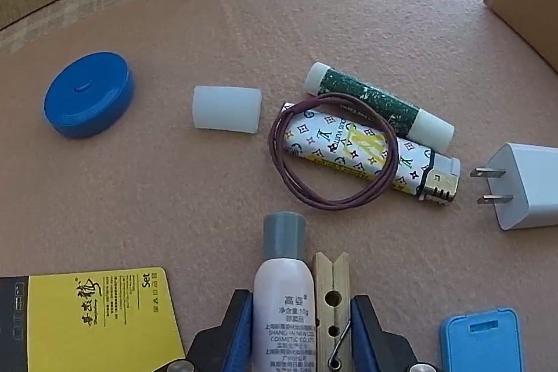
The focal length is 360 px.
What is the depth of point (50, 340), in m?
0.118
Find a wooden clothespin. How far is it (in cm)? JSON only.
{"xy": [335, 336], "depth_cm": 11.7}
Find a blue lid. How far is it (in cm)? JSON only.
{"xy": [89, 102], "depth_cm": 15.2}
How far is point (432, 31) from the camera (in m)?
0.202
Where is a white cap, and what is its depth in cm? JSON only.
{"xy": [226, 109], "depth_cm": 15.4}
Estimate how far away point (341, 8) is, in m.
0.204
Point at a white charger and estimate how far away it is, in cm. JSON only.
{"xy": [538, 185], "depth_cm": 13.4}
